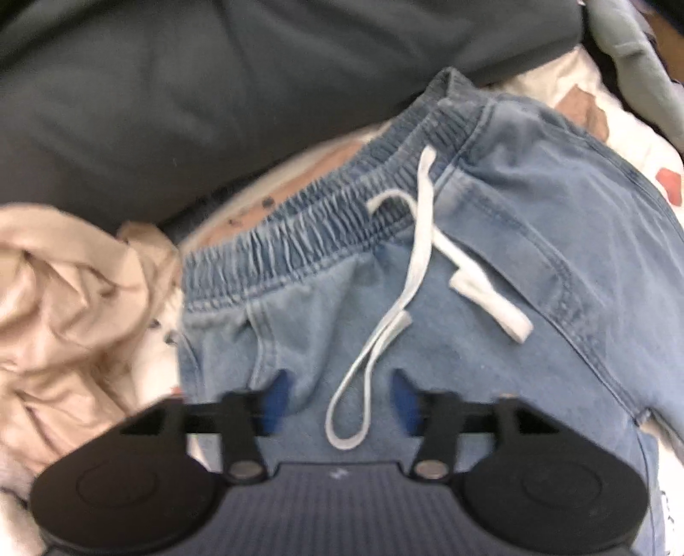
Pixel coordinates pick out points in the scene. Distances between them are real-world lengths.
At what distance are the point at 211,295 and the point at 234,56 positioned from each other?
16.1 cm

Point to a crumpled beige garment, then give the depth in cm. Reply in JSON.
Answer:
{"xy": [64, 300], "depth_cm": 15.0}

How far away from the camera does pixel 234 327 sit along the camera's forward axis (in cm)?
19.3

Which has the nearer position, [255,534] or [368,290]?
[255,534]

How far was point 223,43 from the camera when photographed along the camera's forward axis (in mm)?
145

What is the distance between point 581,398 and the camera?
171mm

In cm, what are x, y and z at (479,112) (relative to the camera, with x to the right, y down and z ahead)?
(13.4, -19.2, 24.9)

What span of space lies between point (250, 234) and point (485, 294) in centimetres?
15.4

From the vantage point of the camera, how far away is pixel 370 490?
5.7 centimetres

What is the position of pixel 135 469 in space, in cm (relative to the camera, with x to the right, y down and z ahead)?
(-4.4, 3.4, 5.5)

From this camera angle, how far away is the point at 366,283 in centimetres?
19.4

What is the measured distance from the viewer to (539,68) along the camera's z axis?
11.39 inches

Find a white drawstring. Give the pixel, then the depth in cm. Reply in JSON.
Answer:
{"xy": [415, 265], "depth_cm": 19.1}

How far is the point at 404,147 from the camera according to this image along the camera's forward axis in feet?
0.764

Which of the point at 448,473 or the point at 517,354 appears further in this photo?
the point at 517,354

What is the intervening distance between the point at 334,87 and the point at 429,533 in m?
0.263

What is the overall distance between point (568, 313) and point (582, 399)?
6.1cm

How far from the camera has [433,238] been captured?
0.649 ft

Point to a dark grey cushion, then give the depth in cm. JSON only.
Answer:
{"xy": [214, 86], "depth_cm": 16.5}

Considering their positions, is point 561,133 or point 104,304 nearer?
point 104,304
